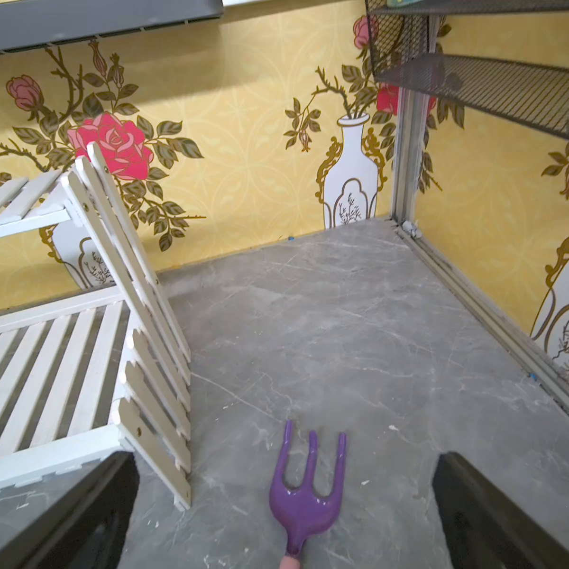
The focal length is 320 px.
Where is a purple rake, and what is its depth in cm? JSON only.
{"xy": [305, 512], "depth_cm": 30.7}
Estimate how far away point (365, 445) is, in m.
0.357
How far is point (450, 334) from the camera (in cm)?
45.6
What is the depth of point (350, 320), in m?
0.494
